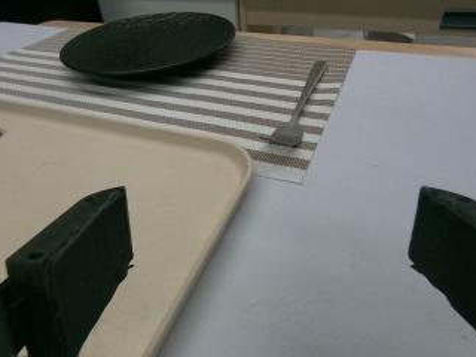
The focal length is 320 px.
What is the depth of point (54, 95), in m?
0.335
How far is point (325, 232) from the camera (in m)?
0.185
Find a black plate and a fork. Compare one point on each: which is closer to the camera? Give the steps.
Black plate: at (153, 42), depth ≈ 41.3 cm
Fork: at (287, 134), depth ≈ 25.6 cm
Comparison: 25.6 < 41.3
Closer to the camera: fork
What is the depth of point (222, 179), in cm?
21.8
